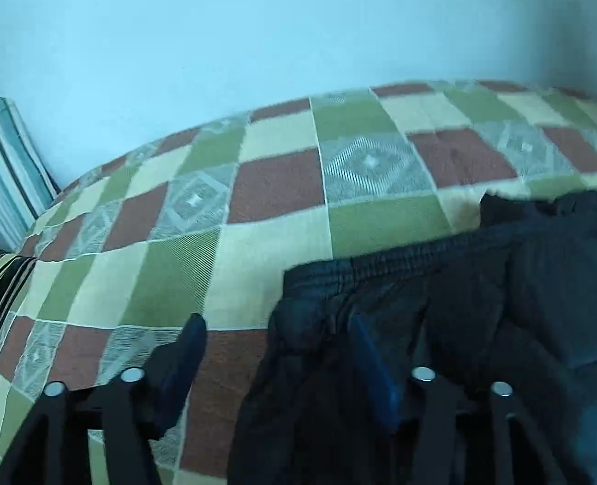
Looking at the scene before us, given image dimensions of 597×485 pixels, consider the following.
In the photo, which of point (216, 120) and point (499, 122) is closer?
point (499, 122)

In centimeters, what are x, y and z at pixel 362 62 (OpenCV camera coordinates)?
(11.0, -29.8, 39.3)

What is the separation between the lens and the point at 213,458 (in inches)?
4.88

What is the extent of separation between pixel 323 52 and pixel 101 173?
52.5 centimetres

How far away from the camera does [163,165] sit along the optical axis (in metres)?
0.403

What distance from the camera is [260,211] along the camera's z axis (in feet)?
0.849

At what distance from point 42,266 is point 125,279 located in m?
0.294

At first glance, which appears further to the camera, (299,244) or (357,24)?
(357,24)

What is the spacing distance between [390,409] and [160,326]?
0.192m

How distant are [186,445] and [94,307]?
0.188 metres

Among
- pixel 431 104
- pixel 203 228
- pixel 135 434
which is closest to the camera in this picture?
pixel 135 434

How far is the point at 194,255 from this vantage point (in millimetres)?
244

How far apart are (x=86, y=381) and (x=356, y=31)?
0.572m

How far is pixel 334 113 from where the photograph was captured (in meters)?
0.359

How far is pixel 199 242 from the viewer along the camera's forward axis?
254 mm

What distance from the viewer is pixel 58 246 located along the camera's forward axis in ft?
1.206

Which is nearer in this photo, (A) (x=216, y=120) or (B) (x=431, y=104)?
(B) (x=431, y=104)

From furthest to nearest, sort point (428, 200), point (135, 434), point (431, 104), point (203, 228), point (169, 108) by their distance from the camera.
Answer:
point (169, 108) > point (431, 104) > point (203, 228) > point (428, 200) > point (135, 434)

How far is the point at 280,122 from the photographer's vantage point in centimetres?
38.0

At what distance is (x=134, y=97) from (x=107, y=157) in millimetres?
180

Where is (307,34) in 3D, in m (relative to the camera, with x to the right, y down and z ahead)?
(0.020, -0.337, 0.370)

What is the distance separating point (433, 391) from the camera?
0.214 feet

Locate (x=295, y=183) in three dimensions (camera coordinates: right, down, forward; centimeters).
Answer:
(-0.3, -5.8, 27.3)
